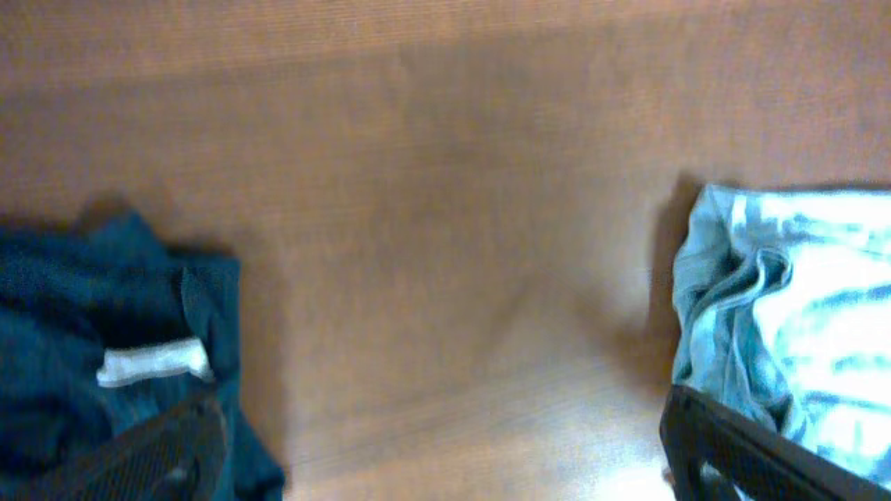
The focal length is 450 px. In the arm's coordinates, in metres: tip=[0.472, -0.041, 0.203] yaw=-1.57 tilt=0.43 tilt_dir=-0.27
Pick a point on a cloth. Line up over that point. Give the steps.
Cloth: at (784, 259)
Spot straight below the gripper: (407, 287)
Offset right in the picture ≈ 0.234 m
Offset up in the picture ≈ 0.023 m
Picture right, in the arm's axes = (cos(yaw), sin(yaw)) = (cos(-1.57), sin(-1.57)) = (0.001, -1.000)
Picture up, in the arm's axes = (-sin(yaw), cos(yaw)) = (1.000, 0.001)
Move = offset right × picture right + offset up × picture up = 0.234 × (0.001, -1.000) + 0.023 × (1.000, 0.001) = (0.023, -0.234) m
Goal = tip + move = (0.472, -0.041) + (0.023, -0.234) = (0.495, -0.275) m
Length of the move = √(0.023² + (-0.234)²) = 0.235 m
Lined up before moving (within 0.02 m)? 0.235 ≥ 0.02, so no
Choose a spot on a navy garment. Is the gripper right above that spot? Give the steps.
Navy garment: at (100, 292)
Spot straight below the gripper: (407, 287)
Offset right in the picture ≈ -0.179 m
Offset up in the picture ≈ 0.000 m
Picture right, in the arm's axes = (cos(yaw), sin(yaw)) = (cos(-1.57), sin(-1.57)) = (0.001, -1.000)
Picture up, in the arm's axes = (-sin(yaw), cos(yaw)) = (1.000, 0.001)
Move = offset right × picture right + offset up × picture up = -0.179 × (0.001, -1.000) + 0.000 × (1.000, 0.001) = (0.000, 0.179) m
Goal = tip + move = (0.472, -0.041) + (0.000, 0.179) = (0.472, 0.138) m
Length of the move = √(0.000² + 0.179²) = 0.179 m
Lined up (within 0.02 m)? 0.179 ≥ 0.02, so no
